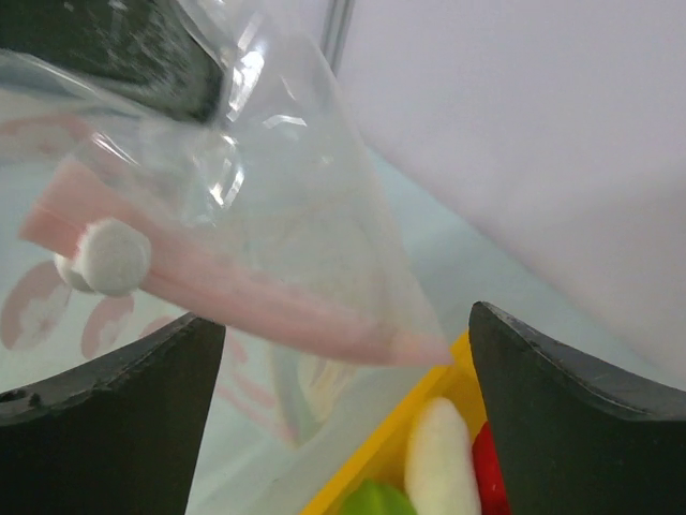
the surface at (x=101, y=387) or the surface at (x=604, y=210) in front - the surface at (x=101, y=387)
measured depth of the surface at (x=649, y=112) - 53.1 cm
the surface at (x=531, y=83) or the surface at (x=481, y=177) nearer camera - the surface at (x=531, y=83)
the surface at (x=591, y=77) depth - 56.6 cm
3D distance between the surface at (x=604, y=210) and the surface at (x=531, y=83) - 19.7 cm
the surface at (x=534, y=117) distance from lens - 63.1 cm
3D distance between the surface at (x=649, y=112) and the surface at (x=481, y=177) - 23.8 cm
